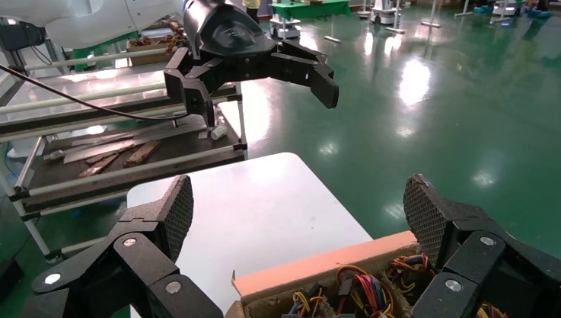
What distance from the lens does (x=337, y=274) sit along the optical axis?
418 mm

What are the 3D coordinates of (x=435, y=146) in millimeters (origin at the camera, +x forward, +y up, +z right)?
(2468, 95, 1147)

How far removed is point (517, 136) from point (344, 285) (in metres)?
2.789

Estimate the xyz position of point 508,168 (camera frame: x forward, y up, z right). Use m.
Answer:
(2.220, -0.067, 1.518)

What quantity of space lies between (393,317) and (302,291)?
10.9 centimetres

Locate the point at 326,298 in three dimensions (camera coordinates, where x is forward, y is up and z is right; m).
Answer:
(0.418, -0.177, 0.059)

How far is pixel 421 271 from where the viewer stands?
0.428 m

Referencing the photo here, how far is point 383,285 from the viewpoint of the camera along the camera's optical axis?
0.422m

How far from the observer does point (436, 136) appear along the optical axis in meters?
2.580

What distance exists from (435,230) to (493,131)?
9.861ft

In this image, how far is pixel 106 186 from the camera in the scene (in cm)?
152.5

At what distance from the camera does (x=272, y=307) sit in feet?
1.324

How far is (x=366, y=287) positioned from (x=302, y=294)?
0.074 metres

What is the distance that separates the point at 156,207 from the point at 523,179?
2.563 meters

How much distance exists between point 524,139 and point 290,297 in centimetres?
281.7

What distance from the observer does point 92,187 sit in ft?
4.929

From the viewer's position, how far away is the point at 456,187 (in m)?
2.059

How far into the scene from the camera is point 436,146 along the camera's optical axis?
2.468 m
